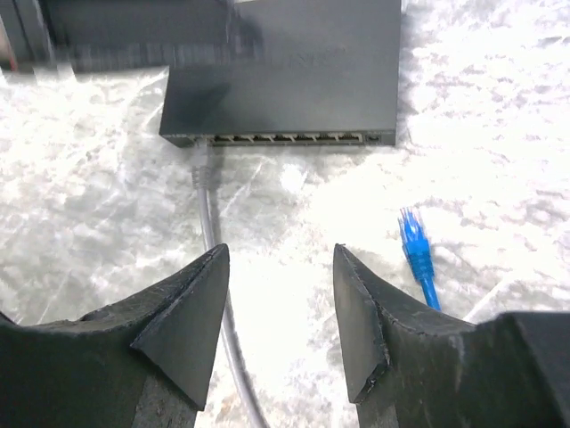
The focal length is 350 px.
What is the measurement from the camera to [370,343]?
0.075m

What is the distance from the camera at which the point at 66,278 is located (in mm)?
271

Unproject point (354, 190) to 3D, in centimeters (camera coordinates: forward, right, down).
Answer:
(22.4, 4.0, -1.4)

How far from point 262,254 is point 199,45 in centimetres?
13.6

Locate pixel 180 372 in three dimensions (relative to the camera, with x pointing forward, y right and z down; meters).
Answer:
(0.088, -0.028, 0.040)

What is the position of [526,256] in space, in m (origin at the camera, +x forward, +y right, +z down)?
(0.192, 0.130, 0.024)

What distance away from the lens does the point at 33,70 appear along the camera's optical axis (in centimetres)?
10.0

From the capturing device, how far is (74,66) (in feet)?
0.352

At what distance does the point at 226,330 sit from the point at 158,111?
0.577 feet

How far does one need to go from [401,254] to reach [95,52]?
179mm

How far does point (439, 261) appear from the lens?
7.99 inches

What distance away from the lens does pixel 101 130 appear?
0.289 meters

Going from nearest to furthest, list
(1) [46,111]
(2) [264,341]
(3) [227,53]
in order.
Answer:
1. (3) [227,53]
2. (2) [264,341]
3. (1) [46,111]

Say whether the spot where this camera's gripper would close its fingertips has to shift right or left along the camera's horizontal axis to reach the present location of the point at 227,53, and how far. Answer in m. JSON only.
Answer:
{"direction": "left", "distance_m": 0.020}

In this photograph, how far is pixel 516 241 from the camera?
0.195 meters

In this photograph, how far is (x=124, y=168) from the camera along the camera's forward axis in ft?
0.905

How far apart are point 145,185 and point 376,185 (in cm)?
17.1

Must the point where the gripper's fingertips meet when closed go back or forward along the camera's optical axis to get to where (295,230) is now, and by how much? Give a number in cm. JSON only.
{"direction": "forward", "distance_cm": 8.0}

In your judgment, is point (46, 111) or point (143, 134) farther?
point (46, 111)

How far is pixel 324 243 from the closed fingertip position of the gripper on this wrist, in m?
0.078

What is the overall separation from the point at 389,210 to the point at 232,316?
12.2 centimetres

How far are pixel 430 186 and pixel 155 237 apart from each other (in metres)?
0.192

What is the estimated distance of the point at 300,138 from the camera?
23.2 centimetres

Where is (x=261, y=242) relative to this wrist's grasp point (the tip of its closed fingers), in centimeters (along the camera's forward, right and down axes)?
(8.5, -1.5, 0.1)

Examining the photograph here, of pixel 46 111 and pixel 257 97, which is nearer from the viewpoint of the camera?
pixel 257 97

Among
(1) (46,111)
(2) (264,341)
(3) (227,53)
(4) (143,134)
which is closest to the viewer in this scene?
(3) (227,53)

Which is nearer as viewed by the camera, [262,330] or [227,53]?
[227,53]
